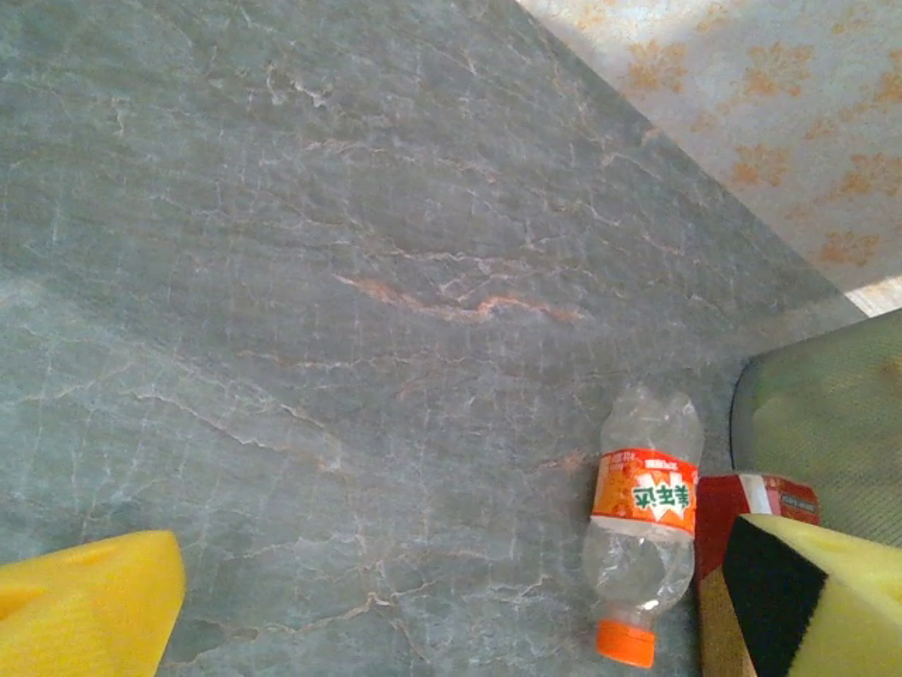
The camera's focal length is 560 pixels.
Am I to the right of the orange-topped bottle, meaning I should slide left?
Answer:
No
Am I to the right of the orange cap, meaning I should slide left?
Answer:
No
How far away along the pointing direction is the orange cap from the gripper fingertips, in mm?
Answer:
~127 mm
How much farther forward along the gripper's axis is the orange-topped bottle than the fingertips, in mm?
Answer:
~156 mm
